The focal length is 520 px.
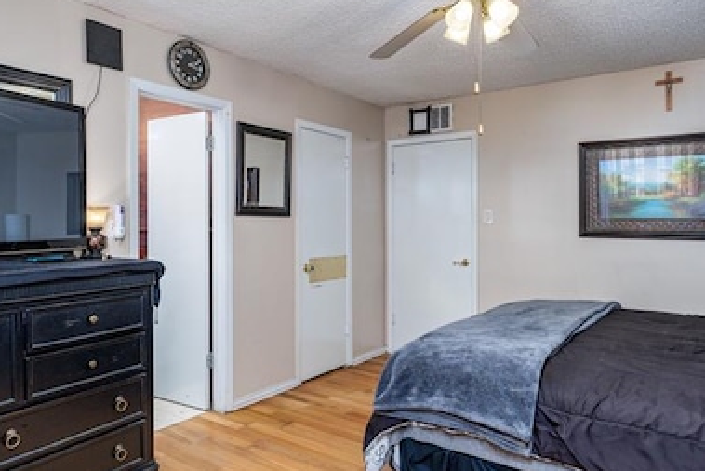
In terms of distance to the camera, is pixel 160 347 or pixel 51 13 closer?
pixel 51 13

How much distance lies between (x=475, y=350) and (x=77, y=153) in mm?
2042

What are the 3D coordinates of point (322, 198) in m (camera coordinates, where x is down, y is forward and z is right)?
(-0.31, 4.24, -0.24)

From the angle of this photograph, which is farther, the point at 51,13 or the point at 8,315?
the point at 51,13

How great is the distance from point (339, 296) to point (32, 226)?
257 centimetres

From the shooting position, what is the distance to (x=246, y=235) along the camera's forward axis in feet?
11.8

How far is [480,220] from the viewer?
4.44 meters

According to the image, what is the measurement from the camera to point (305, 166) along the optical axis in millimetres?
4065

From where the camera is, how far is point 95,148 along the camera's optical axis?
2.69 meters

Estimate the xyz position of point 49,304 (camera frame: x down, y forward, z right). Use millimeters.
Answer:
(273, 2082, -1212)

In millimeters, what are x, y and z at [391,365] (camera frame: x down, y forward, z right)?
(573, 2313, 173)

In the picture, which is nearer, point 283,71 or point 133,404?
point 133,404

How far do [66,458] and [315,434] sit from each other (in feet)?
4.54

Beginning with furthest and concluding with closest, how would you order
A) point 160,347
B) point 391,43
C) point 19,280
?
point 160,347
point 391,43
point 19,280

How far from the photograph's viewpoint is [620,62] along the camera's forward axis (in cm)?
356

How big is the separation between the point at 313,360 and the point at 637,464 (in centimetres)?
282

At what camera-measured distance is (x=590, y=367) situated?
1.98 meters

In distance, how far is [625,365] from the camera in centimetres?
198

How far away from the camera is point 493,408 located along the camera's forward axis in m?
1.98

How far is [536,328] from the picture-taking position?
2.41m

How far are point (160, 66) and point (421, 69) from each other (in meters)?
1.79

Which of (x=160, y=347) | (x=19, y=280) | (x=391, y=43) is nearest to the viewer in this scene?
(x=19, y=280)

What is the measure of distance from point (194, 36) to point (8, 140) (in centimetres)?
132
